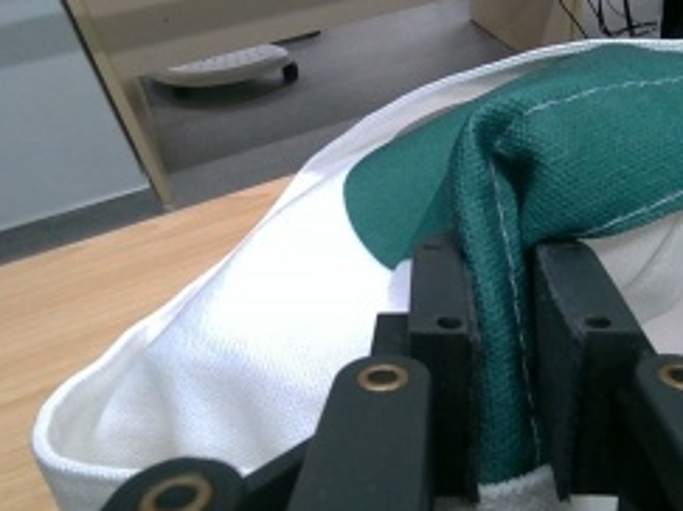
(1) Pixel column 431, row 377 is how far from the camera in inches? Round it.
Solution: 3 inches, roughly.
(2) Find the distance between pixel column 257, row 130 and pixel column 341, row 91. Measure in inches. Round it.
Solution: They're about 11 inches apart.
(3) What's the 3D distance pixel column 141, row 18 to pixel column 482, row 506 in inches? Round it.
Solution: About 55 inches, straight-line.
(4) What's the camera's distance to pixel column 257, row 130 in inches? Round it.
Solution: 68 inches, roughly.
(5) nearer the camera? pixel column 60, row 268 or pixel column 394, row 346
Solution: It's pixel column 394, row 346.
